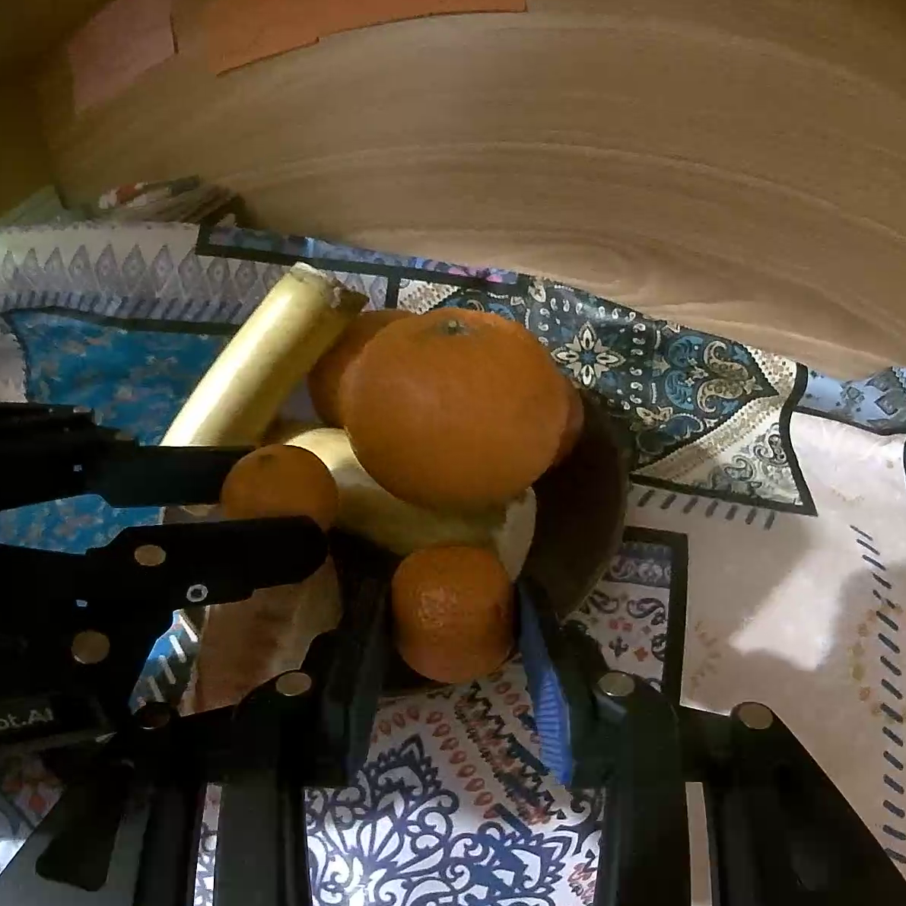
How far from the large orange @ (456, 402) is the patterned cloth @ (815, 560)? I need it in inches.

Roughly 6.7 in.

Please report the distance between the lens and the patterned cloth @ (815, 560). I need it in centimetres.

Roughly 15.4 cm.

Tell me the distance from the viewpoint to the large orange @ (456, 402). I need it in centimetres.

Roughly 11.0 cm.

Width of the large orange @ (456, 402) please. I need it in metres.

Roughly 0.060 m.

